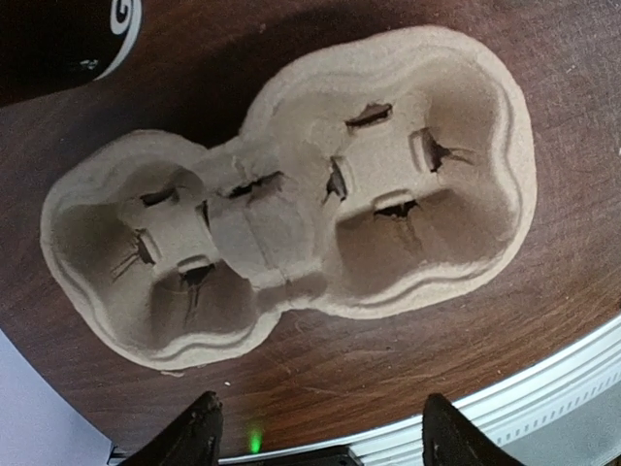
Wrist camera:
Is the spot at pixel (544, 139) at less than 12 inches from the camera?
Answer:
Yep
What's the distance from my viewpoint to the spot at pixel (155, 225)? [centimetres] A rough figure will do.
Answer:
Approx. 16 centimetres
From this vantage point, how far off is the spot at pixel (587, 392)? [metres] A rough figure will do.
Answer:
Approx. 0.25 metres
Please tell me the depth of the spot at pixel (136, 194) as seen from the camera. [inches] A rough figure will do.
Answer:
Approx. 5 inches
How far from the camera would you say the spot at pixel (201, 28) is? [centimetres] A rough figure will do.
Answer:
Approx. 12 centimetres
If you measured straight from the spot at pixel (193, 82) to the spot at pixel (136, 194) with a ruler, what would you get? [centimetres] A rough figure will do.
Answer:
Approx. 6 centimetres
